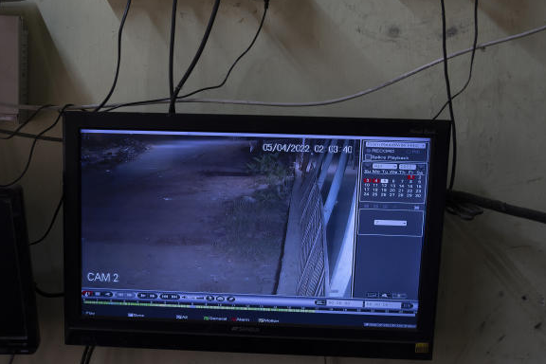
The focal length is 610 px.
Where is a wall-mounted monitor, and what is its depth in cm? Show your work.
Pixel: (254, 231)
Edge pixels: (66, 228), (439, 237)
Apparent span = √((439 - 66)² + (237 - 228)²) = 373 px
Actual span ≈ 46.0 cm
Depth = focal length × actual span / apparent span = 610 × 46.0 / 373 = 75.2 cm
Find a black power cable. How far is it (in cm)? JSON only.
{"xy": [445, 46], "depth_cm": 78.1}
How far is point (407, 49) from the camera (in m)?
0.81
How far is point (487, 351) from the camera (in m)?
0.82
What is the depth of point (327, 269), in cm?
75.3
